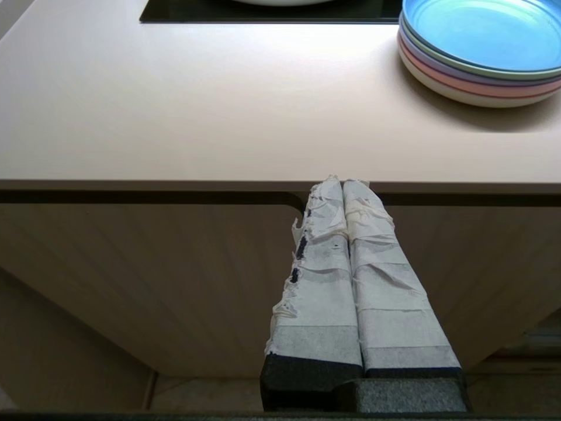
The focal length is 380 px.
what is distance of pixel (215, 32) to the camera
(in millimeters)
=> 435 millimetres
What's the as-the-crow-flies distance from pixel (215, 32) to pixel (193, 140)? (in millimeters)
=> 167 millimetres
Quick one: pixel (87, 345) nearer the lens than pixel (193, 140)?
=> no
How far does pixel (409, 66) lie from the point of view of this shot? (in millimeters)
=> 354 millimetres
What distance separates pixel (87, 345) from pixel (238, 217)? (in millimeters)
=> 530 millimetres
